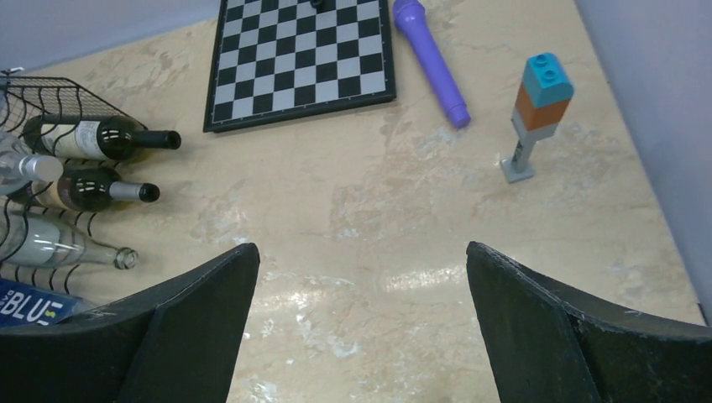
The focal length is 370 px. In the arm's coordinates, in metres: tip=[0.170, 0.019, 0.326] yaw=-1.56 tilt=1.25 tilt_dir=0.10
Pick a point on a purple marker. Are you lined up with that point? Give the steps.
Purple marker: at (453, 101)
Spot straight below the gripper: (427, 336)
Gap right in the image: about 0.060 m
Gap up in the image: about 0.294 m
Image right, in the arm's axes = (cos(yaw), sin(yaw)) = (cos(-1.56), sin(-1.56)) = (0.011, -1.000)
Image up, in the arm's axes = (-sin(yaw), cos(yaw)) = (1.000, 0.011)
Move = gap right * image right + gap up * image up = 0.060 * (0.011, -1.000) + 0.294 * (1.000, 0.011) = (0.295, -0.057) m
Target = tip + move = (0.170, 0.019) + (0.295, -0.057) = (0.465, -0.038) m
Distance to move = sqrt(0.295^2 + (-0.057)^2) = 0.300 m
Lined up (within 0.02 m)? 0.300 >= 0.02, so no
